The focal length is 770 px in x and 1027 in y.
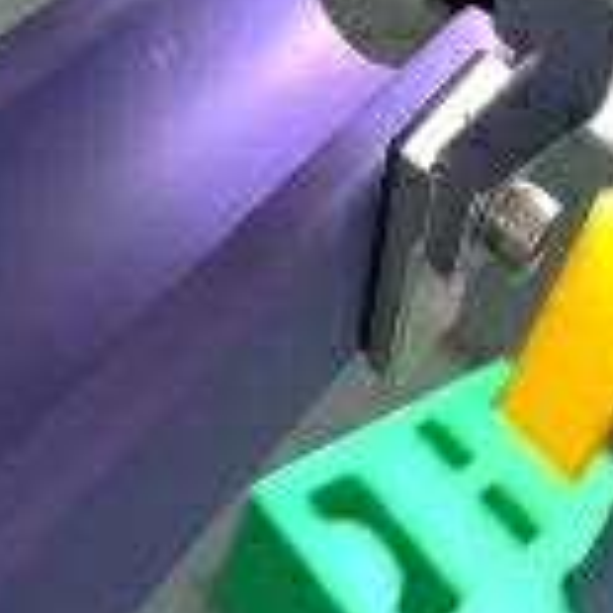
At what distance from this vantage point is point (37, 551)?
0.078 metres

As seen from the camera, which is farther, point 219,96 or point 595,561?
point 595,561

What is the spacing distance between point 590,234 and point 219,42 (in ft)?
0.983

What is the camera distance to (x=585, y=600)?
0.325 metres

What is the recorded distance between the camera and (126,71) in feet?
0.385

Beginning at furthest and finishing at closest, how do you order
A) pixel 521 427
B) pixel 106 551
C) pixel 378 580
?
pixel 521 427 > pixel 378 580 > pixel 106 551

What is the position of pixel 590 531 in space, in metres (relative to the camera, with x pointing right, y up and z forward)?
(0.137, -0.082, 0.384)

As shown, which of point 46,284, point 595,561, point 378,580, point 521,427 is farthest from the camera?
point 521,427

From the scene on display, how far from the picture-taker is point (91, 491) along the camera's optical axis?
8.1 centimetres

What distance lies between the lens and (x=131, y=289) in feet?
0.378

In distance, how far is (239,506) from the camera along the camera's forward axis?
0.366 metres

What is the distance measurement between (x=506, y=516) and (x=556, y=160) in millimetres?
231

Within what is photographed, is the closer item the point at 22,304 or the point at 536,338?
the point at 22,304

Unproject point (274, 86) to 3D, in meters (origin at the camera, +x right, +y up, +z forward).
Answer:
(-0.006, 0.028, 0.133)

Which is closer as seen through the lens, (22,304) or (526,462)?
(22,304)

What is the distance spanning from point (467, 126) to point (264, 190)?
36 millimetres

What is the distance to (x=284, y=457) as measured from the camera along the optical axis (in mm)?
408

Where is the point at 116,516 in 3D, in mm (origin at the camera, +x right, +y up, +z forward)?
(-22, -18, 87)

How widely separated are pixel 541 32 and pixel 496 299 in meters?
0.477

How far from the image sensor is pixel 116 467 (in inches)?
3.27

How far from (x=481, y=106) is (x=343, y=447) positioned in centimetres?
24.7

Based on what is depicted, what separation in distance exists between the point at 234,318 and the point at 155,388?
12 millimetres

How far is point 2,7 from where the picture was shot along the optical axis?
1.443 feet
